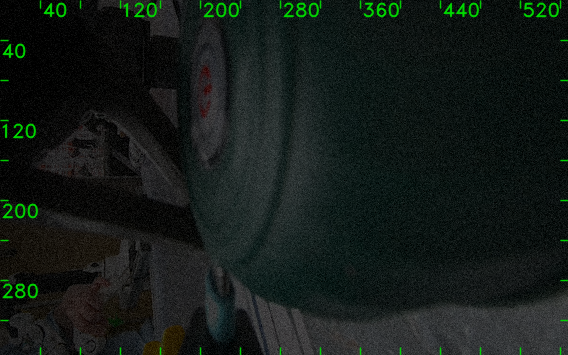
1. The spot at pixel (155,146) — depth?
About 9.9 cm
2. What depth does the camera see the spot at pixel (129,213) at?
About 8.1 cm
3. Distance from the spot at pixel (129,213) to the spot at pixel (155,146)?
About 2.6 cm
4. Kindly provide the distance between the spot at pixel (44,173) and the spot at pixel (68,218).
About 1.3 cm
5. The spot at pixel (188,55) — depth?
About 6.8 cm
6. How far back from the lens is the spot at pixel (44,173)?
About 7.4 cm
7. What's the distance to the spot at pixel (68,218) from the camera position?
About 7.4 cm
